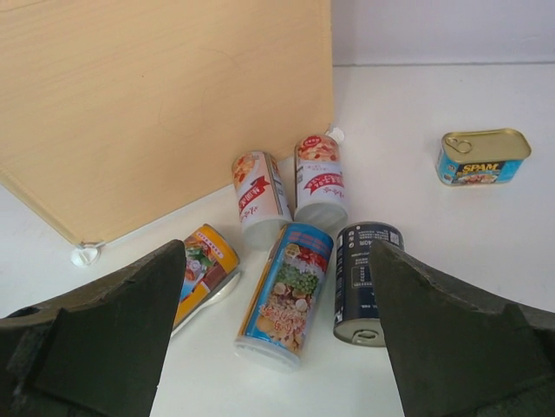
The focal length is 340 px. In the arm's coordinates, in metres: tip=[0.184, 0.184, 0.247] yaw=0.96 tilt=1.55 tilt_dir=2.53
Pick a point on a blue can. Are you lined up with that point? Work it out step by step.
Blue can: at (280, 314)
Spot straight below the gripper: (301, 362)
Error right in the image ≈ -0.017 m
Error up in the image ≈ 0.036 m
Image right, in the arm's axes = (cos(yaw), sin(yaw)) = (cos(0.96), sin(0.96)) = (0.574, 0.819)
Image up, in the arm's axes = (-sin(yaw), cos(yaw)) = (-0.819, 0.574)
Move = error right × image right + error up × image up = -0.017 × (0.574, 0.819) + 0.036 × (-0.819, 0.574) = (-0.039, 0.007) m
Goal = tip + move = (0.184, 0.184) + (-0.039, 0.007) = (0.145, 0.191) m
Distance to move = √((-0.039)² + 0.007²) = 0.040 m
Lined up (within 0.02 m)? 0.040 ≥ 0.02, so no
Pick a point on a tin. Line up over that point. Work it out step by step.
Tin: at (486, 156)
Spot straight below the gripper: (301, 362)
Error right in the image ≈ 0.245 m
Error up in the image ≈ 0.228 m
Image right, in the arm's axes = (cos(yaw), sin(yaw)) = (cos(0.96), sin(0.96)) = (0.574, 0.819)
Image up, in the arm's axes = (-sin(yaw), cos(yaw)) = (-0.819, 0.574)
Move = error right × image right + error up × image up = 0.245 × (0.574, 0.819) + 0.228 × (-0.819, 0.574) = (-0.046, 0.332) m
Goal = tip + move = (0.184, 0.184) + (-0.046, 0.332) = (0.138, 0.516) m
Distance to move = √((-0.046)² + 0.332²) = 0.335 m
Lined up before moving (within 0.02 m)? 0.335 ≥ 0.02, so no
